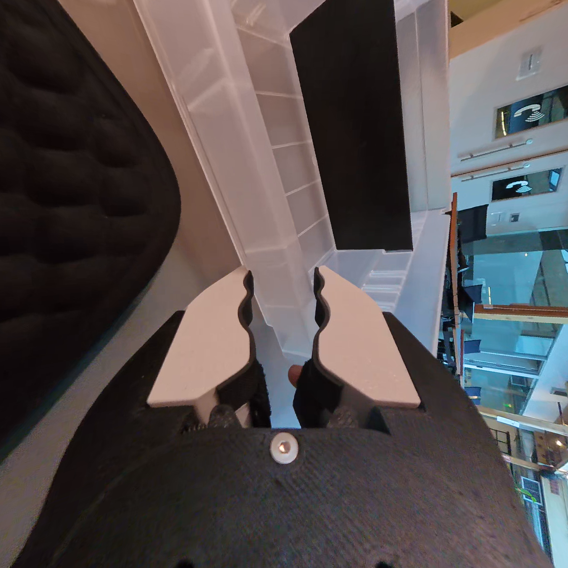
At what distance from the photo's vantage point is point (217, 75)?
0.271ft

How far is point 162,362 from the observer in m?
0.07

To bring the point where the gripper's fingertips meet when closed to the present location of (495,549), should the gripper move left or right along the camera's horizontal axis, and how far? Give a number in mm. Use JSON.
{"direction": "right", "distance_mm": 34}

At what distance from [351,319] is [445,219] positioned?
25.8 centimetres

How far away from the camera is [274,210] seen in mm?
101

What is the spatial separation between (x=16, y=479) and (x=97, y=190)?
0.309 feet

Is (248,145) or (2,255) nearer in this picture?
(2,255)

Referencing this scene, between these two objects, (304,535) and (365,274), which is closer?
(304,535)

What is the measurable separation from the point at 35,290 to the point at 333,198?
0.21m

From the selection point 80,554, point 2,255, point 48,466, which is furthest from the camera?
point 48,466

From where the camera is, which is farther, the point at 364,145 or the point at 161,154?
the point at 364,145

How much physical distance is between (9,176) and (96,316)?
4.3cm

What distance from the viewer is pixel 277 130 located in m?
0.18

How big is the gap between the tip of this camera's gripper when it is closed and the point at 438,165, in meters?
0.26

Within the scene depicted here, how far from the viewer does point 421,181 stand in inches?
11.56

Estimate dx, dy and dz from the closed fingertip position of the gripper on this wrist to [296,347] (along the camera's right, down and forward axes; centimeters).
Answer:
(0.8, 4.6, -0.2)

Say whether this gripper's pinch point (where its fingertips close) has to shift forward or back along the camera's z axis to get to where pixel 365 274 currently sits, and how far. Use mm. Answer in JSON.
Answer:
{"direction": "forward", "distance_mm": 61}

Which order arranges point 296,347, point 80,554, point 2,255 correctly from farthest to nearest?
point 296,347 > point 2,255 > point 80,554

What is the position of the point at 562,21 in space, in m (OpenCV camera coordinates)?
(3.101, -2.924, 2.654)

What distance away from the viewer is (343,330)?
84 millimetres

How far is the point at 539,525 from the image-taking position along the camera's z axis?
4733 millimetres

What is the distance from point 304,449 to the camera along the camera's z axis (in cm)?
5.0

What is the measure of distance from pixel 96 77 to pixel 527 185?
5698 millimetres

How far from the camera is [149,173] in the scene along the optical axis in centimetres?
9.0

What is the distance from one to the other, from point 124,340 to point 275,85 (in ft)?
0.64

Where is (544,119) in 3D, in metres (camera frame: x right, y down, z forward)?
(3.549, -2.246, 3.250)

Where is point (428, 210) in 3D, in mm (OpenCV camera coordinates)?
(183, -94, 302)
